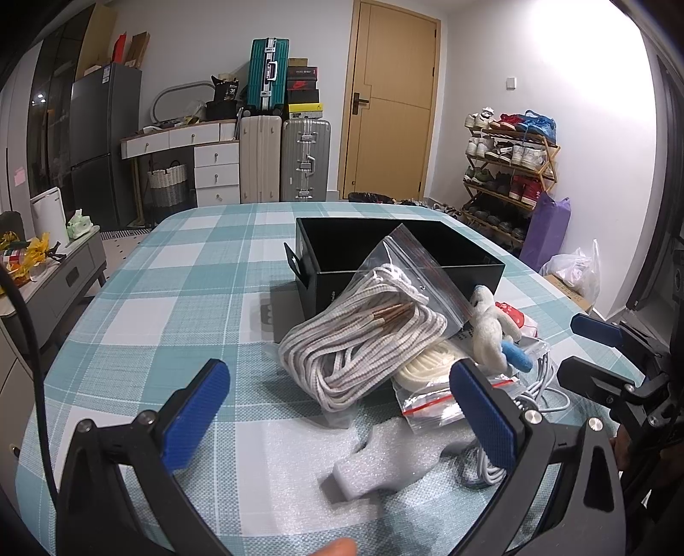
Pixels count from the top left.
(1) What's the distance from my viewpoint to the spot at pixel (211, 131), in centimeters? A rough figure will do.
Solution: I'd say 146 centimeters.
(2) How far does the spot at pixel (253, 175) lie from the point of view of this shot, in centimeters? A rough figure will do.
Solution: About 171 centimeters from the camera.
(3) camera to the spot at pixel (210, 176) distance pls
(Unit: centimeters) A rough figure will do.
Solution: 163 centimeters, roughly.
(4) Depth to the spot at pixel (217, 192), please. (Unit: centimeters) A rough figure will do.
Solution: I'd say 171 centimeters.
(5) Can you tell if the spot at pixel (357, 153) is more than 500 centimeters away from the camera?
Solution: no
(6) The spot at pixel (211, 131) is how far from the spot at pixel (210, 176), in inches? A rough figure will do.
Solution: Roughly 13 inches in a straight line.
